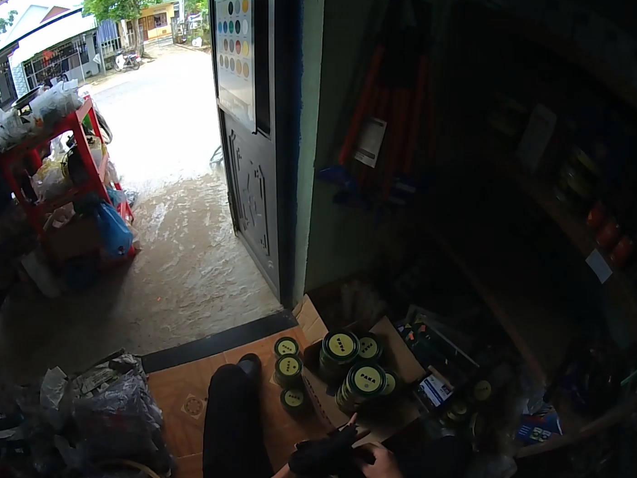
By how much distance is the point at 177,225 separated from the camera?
164.4 cm

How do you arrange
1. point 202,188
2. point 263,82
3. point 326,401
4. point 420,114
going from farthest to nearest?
point 202,188 → point 326,401 → point 263,82 → point 420,114

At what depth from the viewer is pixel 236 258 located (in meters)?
1.50

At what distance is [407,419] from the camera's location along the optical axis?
2.359ft

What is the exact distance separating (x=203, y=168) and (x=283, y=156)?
165.4 centimetres

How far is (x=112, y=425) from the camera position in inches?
22.08

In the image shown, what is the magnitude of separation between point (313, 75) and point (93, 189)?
1200mm

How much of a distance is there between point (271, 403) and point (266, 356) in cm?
21.2

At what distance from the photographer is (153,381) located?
92.7cm

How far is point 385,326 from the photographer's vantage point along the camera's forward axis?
879 millimetres

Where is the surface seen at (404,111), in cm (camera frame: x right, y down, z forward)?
(19.7, -28.6, 56.1)

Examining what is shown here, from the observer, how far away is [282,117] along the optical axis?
0.67 m

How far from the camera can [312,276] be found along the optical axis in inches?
39.05

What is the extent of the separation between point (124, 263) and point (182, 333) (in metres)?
0.56

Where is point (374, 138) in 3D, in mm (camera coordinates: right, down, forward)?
(121, -214, 562)

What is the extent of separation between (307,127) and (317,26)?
0.811 feet

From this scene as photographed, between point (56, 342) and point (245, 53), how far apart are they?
1756 mm

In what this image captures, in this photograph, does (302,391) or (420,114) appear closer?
(420,114)

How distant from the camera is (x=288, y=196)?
84.7cm

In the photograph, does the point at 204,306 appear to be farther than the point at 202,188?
No

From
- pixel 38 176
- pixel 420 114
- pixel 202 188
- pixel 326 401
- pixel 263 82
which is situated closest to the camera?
pixel 420 114

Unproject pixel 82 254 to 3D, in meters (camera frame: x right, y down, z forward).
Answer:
(-1.300, 0.066, 1.139)

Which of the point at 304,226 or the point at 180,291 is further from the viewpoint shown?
the point at 180,291
